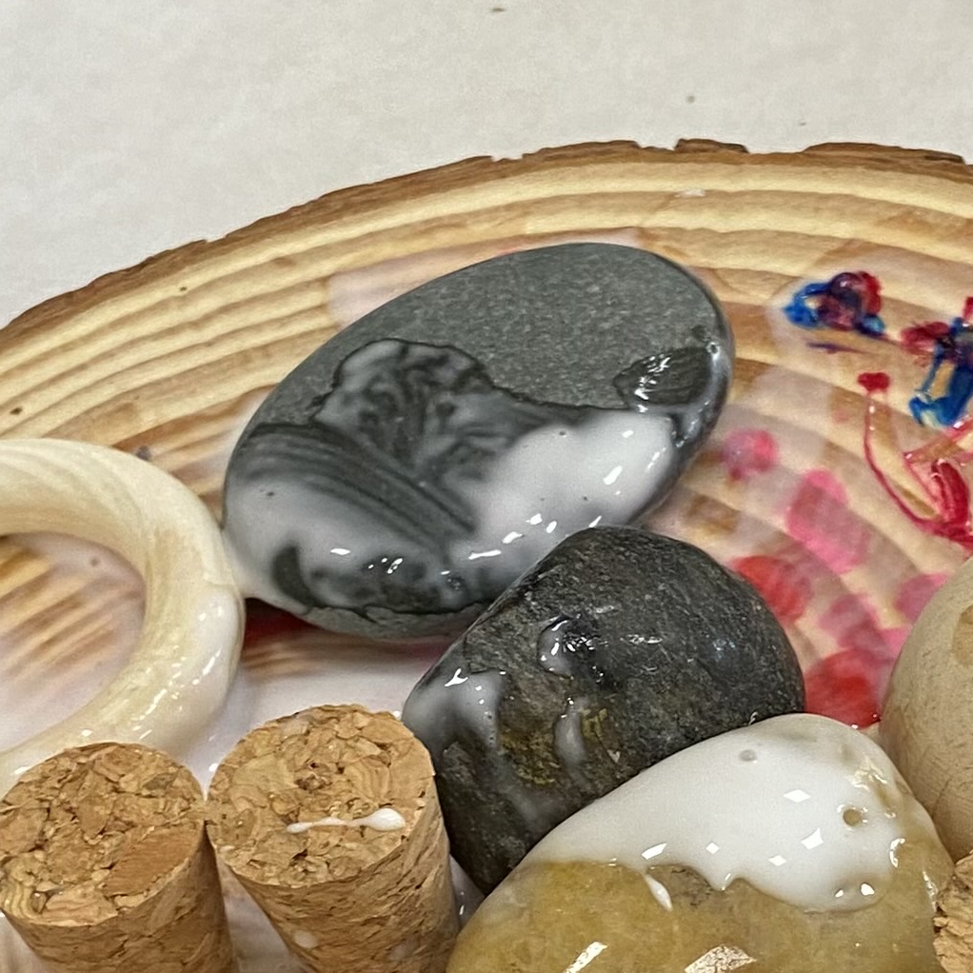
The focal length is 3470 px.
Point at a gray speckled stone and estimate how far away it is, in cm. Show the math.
Location: (472, 435)
Edges: (242, 562), (715, 304)
Size in the image = √((715 - 242)² + (562 - 304)²) = 539 px
True size ≈ 7.1 cm
Distance from the camera = focal length · true size / size in the image = 3470 · 7.1 / 539 = 45.7 cm
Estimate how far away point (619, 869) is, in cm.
39.6
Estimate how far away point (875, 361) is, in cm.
46.7
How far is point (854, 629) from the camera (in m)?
0.445
